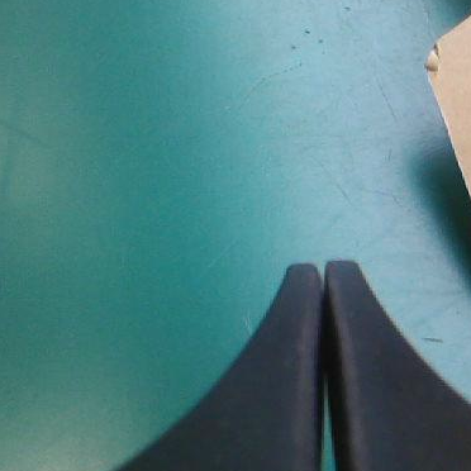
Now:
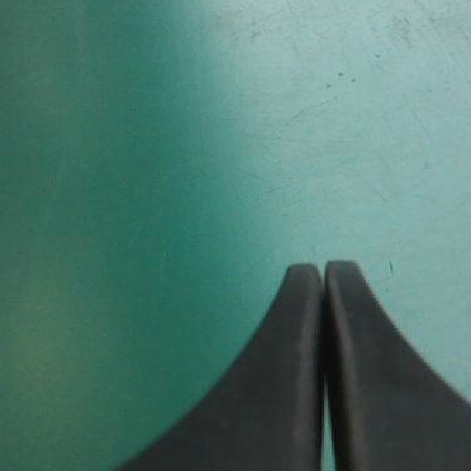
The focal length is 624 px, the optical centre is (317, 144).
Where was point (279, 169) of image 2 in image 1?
[239, 152]
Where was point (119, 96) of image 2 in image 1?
[66, 48]
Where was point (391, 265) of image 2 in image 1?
hidden
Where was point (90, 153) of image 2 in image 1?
[40, 123]
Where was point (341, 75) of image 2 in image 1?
[307, 33]
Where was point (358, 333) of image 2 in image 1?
on the gripper
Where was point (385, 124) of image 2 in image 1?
[351, 101]
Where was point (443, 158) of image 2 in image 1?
[407, 148]
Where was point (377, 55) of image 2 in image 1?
[347, 7]
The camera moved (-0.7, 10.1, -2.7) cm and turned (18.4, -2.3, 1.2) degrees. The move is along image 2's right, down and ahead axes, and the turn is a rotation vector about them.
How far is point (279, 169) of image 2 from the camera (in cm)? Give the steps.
Match in image 1: (239, 152)
Lens distortion: small
With the camera's turn undone = (239, 152) rotated by (-18.4, 2.3, -1.2) degrees = (263, 362)
Shift in y = 362 - 169 = 193 px
Pixels from centre = 362 - 144 = 218 px
Depth = (focal length * move down - pixels from centre * move ahead) / shift = (624 * 10.1 - 218 * (-2.7)) / 193 = (6302.4 - (-588.6)) / 193 = 6891 / 193 = 35.7 cm
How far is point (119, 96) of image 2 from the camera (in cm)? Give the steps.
Match in image 1: (66, 48)
Lens distortion: small
With the camera's turn undone = (66, 48) rotated by (-18.4, 2.3, -1.2) degrees = (94, 255)
Shift in y = 255 - 96 = 159 px
Pixels from centre = 255 - 144 = 111 px
Depth = (focal length * move down - pixels from centre * move ahead) / shift = (624 * 10.1 - 111 * (-2.7)) / 159 = (6302.4 - (-299.7)) / 159 = 6602.1 / 159 = 41.5 cm
